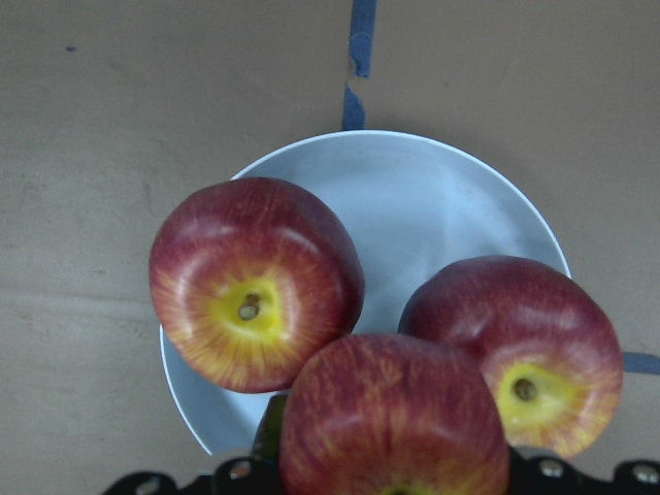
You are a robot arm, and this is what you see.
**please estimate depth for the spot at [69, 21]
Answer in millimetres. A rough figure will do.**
207 millimeters from the camera.

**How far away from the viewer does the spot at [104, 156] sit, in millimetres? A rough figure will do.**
218 millimeters, roughly.

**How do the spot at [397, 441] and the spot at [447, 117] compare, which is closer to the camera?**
The spot at [397, 441] is closer to the camera.

